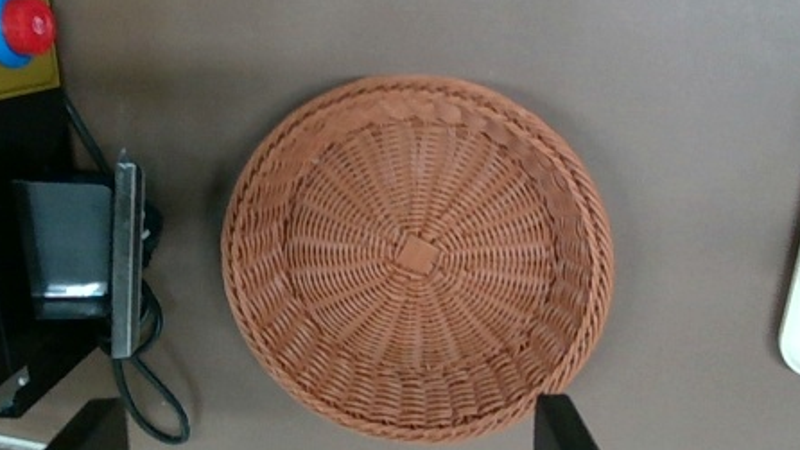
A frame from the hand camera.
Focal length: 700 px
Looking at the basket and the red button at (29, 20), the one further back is the basket.
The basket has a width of 28.9 cm.
